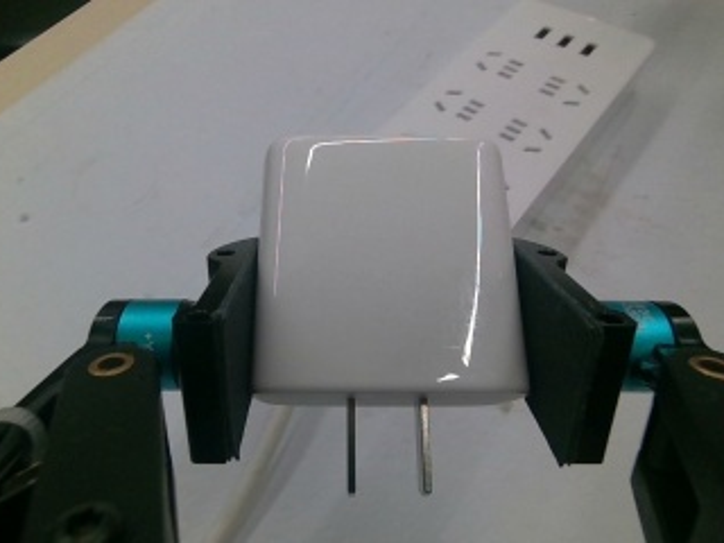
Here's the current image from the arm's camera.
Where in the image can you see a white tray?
I can't tell, because I don't see any white tray.

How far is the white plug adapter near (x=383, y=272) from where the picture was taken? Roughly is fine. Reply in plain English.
The white plug adapter near (x=383, y=272) sits 98 millimeters from the camera.

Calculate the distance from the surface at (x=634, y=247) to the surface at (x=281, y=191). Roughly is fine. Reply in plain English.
The real-world distance between the surface at (x=634, y=247) and the surface at (x=281, y=191) is approximately 207 millimeters.

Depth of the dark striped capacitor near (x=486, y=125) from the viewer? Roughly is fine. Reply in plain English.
I can't tell, because I don't see any dark striped capacitor.

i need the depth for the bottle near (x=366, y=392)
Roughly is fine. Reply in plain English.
The camera can't see the bottle from here.

